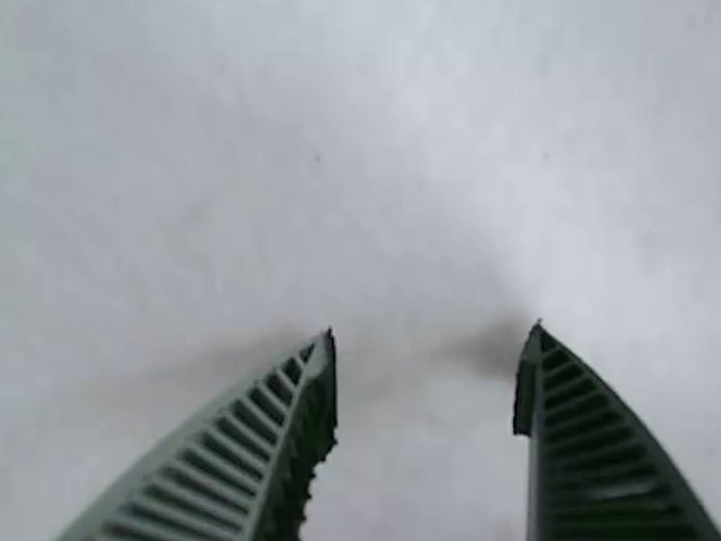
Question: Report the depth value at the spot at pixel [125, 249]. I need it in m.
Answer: It's 0.139 m away.

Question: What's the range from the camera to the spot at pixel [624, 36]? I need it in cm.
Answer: That's 13.7 cm.

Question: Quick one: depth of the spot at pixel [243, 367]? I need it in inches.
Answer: Somewhere near 5.6 in.

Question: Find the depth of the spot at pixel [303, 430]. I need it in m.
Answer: I'd say 0.102 m.

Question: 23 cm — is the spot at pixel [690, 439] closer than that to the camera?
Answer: Yes

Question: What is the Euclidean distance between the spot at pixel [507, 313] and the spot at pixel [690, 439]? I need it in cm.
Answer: approx 4.5 cm

